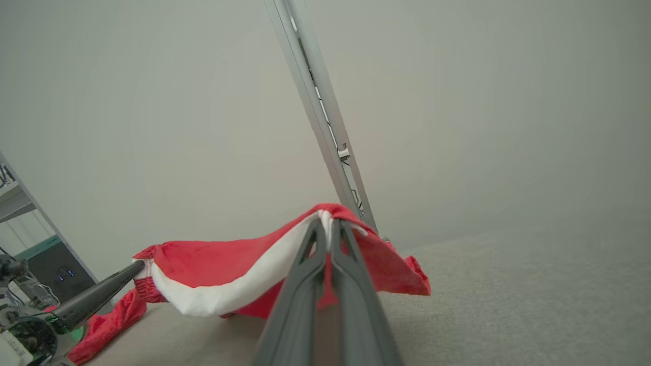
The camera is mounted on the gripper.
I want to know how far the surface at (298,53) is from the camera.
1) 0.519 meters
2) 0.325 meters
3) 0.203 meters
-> 1)
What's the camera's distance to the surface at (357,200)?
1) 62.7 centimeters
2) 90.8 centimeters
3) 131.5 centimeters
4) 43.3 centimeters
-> 1)
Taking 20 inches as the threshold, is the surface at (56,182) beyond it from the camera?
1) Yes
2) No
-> 1)
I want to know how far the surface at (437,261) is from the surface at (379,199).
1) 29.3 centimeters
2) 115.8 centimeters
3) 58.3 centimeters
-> 1)
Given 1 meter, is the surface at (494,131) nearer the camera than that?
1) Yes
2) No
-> 1)
